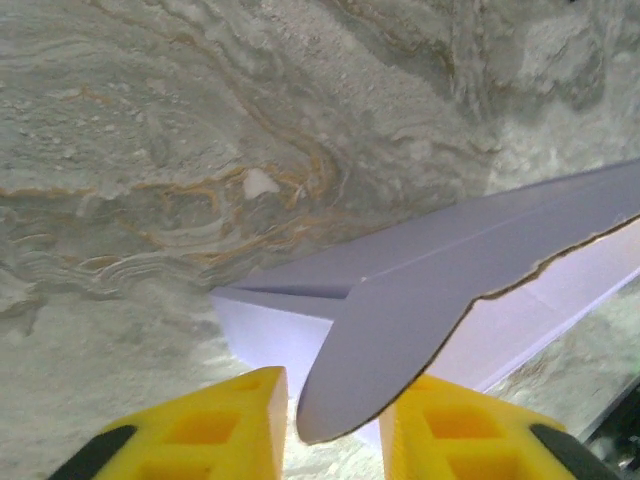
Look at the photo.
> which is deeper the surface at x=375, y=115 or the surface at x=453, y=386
the surface at x=375, y=115
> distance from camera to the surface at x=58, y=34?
around 19.3 centimetres
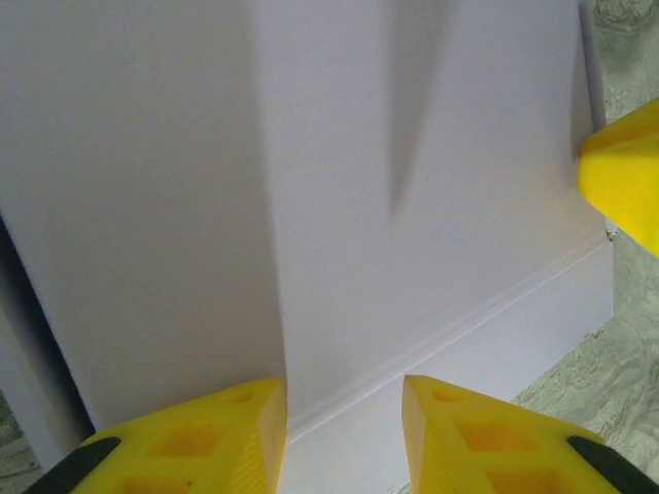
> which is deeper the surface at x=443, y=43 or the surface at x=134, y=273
the surface at x=443, y=43
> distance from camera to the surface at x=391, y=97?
around 9.6 centimetres
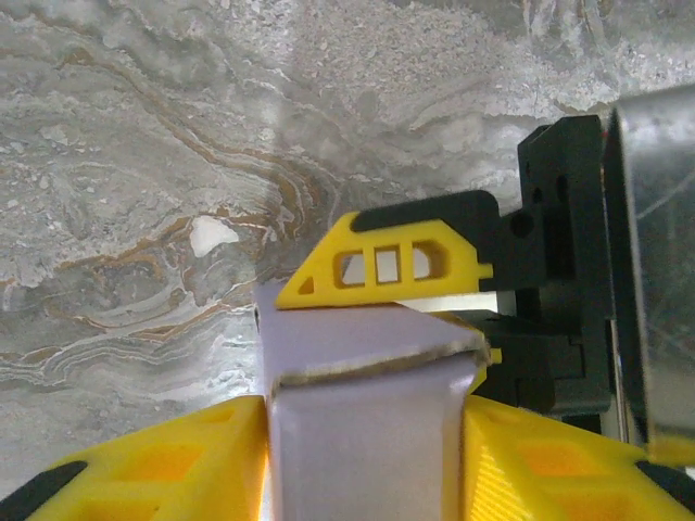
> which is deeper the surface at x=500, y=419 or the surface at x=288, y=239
the surface at x=288, y=239
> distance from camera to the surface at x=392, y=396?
around 7.6 centimetres
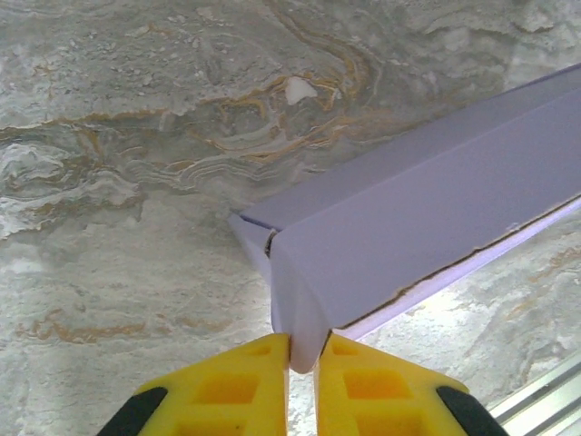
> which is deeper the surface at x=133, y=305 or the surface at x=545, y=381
the surface at x=545, y=381
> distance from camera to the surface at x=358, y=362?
around 7.3 centimetres
